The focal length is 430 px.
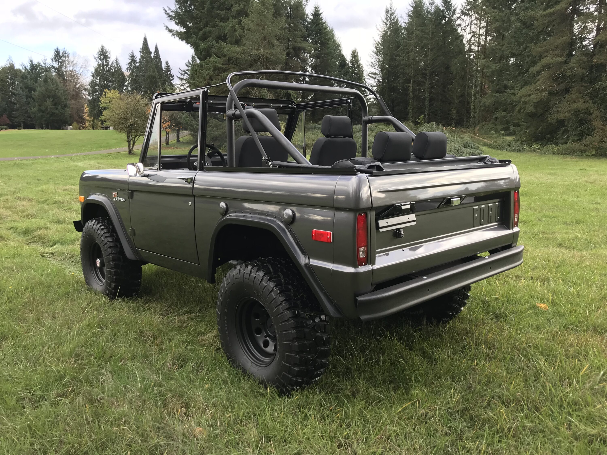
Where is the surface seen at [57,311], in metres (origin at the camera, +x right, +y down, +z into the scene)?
(-2.11, 0.72, 3.69)

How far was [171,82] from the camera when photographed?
72188 millimetres

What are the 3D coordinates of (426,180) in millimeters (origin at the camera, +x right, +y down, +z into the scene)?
(702, -270, 2461)

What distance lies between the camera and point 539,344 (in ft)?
9.80

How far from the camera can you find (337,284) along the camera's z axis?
7.13 feet

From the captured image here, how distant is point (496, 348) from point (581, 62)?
26.3 metres

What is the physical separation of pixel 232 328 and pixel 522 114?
93.8 ft

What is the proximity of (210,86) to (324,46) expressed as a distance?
3523cm

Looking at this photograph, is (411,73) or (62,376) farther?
(411,73)

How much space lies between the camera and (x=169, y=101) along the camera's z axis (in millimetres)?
3592

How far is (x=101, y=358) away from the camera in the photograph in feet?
9.77

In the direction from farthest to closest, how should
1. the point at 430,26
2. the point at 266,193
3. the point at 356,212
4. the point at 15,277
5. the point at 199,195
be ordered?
1. the point at 430,26
2. the point at 15,277
3. the point at 199,195
4. the point at 266,193
5. the point at 356,212

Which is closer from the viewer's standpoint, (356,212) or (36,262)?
(356,212)

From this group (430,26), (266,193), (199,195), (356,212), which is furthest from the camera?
(430,26)

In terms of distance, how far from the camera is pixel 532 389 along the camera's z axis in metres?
2.48

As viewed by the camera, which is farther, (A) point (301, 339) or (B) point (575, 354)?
(B) point (575, 354)

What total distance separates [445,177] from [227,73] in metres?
23.1

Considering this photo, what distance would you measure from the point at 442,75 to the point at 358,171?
4012cm

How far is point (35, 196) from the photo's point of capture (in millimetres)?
10219

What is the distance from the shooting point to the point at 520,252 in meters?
3.02

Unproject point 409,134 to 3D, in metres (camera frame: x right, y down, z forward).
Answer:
(0.85, -0.75, 3.46)

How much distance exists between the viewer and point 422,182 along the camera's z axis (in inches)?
96.0

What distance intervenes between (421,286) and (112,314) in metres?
2.64
